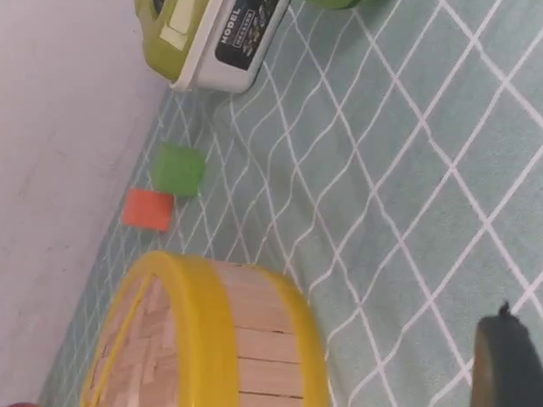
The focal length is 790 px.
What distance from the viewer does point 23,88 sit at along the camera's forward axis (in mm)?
772

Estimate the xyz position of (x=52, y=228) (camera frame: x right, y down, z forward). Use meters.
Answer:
(-0.238, 0.027, 0.867)

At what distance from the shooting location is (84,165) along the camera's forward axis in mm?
836

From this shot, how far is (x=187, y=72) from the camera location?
54.9 cm

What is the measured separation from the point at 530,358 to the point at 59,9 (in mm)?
706

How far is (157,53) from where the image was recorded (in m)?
0.559

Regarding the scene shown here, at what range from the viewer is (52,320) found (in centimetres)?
93.3

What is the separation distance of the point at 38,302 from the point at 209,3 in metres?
0.513

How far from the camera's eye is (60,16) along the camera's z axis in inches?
29.29

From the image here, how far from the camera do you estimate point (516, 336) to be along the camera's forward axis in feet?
0.374

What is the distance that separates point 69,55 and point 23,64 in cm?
4.4

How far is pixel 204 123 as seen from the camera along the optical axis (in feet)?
2.088

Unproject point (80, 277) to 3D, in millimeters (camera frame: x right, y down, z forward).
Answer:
(-218, 84, 910)

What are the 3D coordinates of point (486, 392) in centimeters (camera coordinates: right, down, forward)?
(2.8, 2.5, 10.4)

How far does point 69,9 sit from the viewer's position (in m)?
0.743

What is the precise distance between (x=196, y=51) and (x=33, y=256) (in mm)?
430
